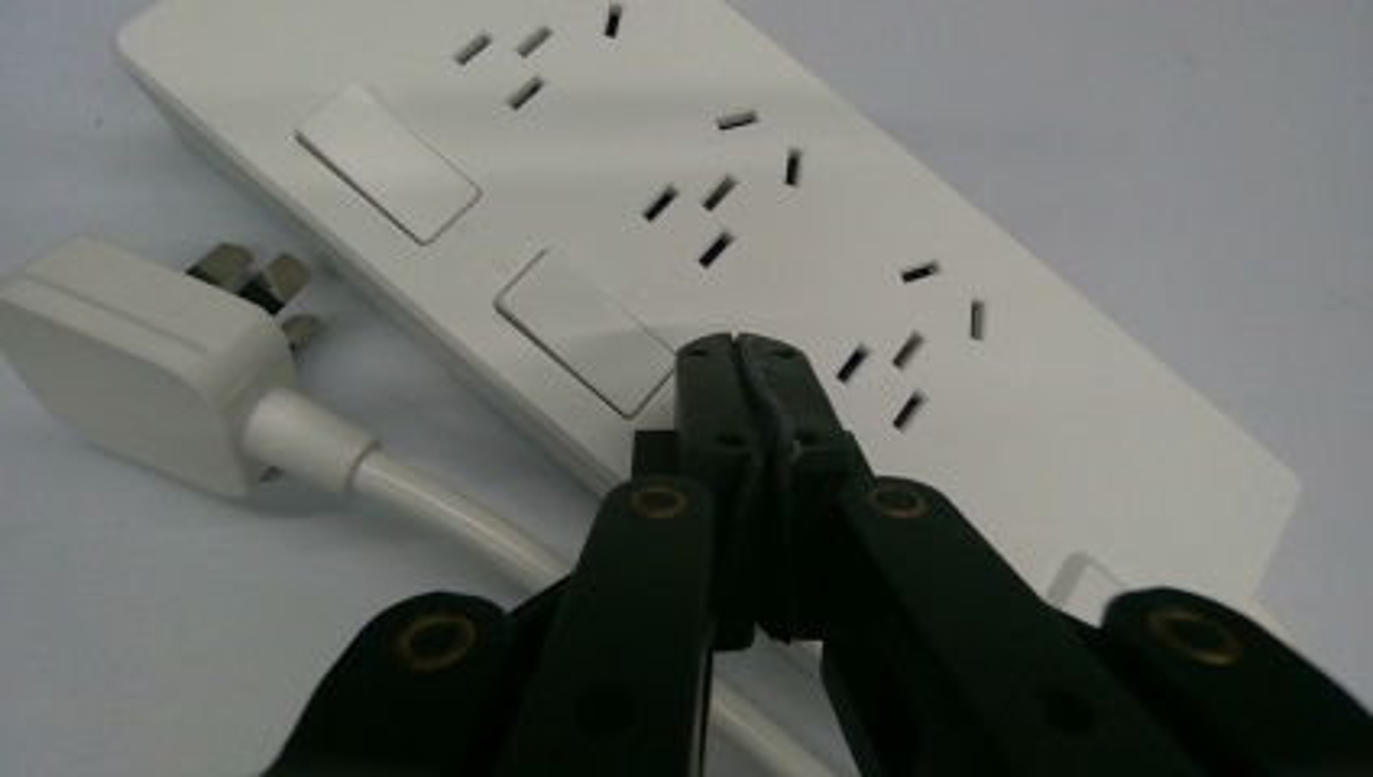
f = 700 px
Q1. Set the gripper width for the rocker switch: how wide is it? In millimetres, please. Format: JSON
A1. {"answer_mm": 13}

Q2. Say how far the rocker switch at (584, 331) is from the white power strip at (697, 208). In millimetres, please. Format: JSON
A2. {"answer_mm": 31}

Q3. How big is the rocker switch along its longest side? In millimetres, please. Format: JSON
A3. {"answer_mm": 28}

